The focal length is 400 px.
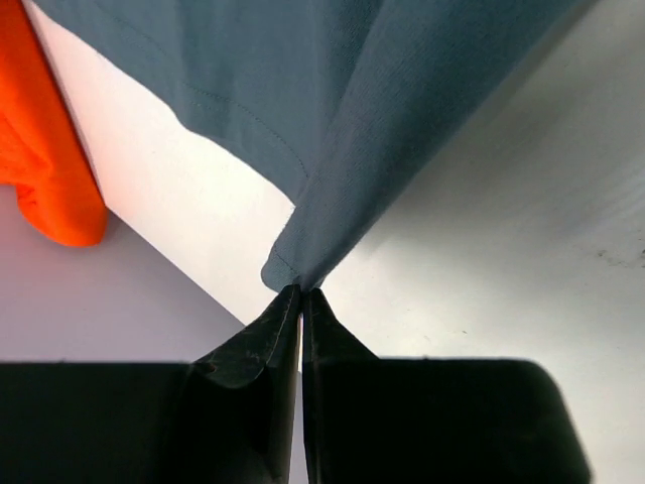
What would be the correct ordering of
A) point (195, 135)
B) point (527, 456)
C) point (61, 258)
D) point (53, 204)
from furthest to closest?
point (61, 258)
point (53, 204)
point (195, 135)
point (527, 456)

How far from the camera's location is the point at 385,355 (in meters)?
0.239

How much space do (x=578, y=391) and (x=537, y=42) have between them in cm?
14.0

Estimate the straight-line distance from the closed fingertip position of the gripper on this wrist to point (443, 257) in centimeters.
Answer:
5.8

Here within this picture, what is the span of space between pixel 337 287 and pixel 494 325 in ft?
0.280

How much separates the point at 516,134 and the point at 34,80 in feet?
0.920

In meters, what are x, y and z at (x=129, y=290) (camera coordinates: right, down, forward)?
(-0.193, 0.043, 0.400)

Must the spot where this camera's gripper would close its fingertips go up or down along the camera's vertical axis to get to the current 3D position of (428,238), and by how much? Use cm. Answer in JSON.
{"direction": "up", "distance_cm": 2.1}

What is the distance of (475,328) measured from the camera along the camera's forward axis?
6.87 inches

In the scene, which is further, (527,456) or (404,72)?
(404,72)

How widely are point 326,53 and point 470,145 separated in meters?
0.054

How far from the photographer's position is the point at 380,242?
0.574ft

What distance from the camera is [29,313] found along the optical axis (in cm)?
36.7

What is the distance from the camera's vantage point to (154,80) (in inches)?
7.53

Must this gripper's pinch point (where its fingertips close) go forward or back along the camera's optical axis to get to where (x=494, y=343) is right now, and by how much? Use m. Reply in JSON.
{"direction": "forward", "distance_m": 0.024}

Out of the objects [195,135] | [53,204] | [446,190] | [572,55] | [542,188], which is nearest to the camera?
[572,55]

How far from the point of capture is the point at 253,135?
177 mm

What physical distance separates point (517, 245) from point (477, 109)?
5.0 centimetres

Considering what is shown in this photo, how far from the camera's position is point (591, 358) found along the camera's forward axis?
0.147m

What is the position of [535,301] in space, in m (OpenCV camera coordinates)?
(0.081, 0.020, 0.145)

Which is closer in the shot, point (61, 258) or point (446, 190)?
point (446, 190)

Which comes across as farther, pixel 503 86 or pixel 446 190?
pixel 446 190

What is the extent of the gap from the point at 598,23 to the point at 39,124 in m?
0.311

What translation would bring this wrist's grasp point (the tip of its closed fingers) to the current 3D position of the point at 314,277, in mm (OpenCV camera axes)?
(4, -6, 2)

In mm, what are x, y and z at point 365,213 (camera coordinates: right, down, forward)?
(16, -12, 135)

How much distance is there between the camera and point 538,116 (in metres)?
0.104

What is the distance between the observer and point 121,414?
0.031 metres
